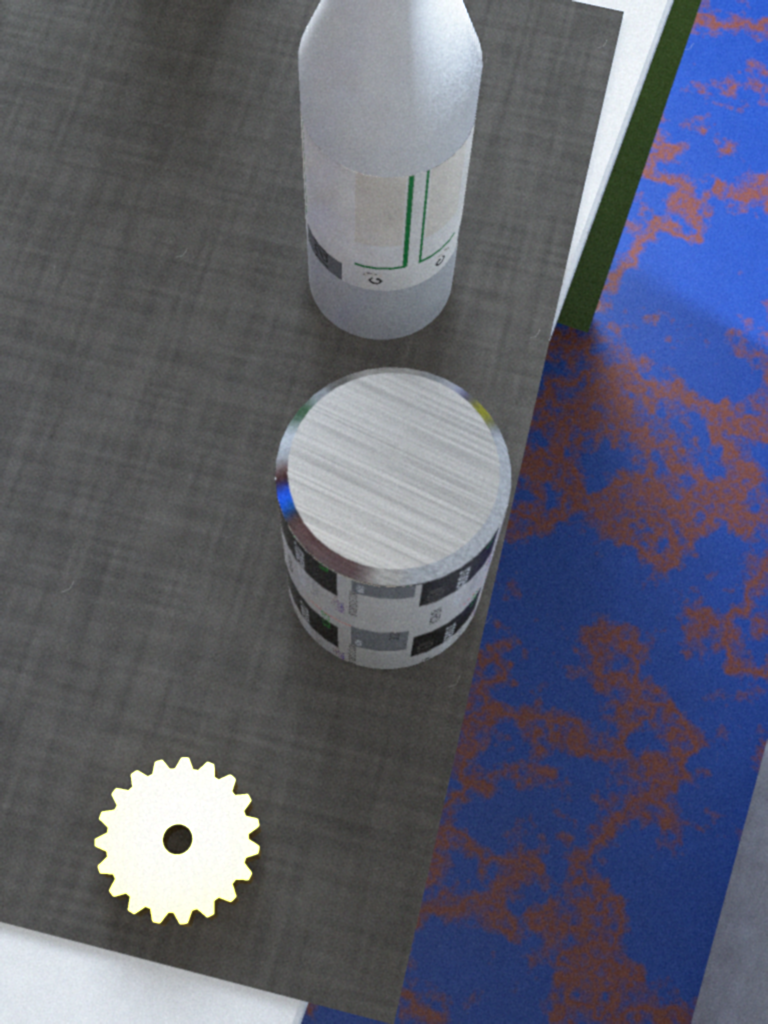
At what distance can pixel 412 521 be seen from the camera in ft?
1.40

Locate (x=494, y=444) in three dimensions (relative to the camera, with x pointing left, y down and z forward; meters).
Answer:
(-0.035, -0.021, 0.438)

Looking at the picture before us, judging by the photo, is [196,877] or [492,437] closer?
[492,437]

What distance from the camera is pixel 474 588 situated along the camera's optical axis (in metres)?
0.47

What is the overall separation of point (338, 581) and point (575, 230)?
9.32 inches

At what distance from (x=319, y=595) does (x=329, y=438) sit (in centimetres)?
5.6

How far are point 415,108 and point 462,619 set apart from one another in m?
0.18

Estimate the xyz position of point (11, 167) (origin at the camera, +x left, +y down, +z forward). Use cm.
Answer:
(15.9, -14.7, 59.8)

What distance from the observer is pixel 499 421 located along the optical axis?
0.56 meters

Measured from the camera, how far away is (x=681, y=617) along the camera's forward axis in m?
1.39

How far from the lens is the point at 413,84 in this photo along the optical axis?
431 mm

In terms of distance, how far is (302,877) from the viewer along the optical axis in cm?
49.6

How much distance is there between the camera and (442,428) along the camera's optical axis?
43.9 cm

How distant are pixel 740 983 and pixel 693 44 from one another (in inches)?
41.76

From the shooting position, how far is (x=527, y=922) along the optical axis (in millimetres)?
1281

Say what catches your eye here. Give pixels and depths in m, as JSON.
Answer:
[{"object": "can", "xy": [390, 513], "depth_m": 0.428}]

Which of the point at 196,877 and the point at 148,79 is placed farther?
the point at 148,79

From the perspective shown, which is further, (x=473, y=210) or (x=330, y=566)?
(x=473, y=210)
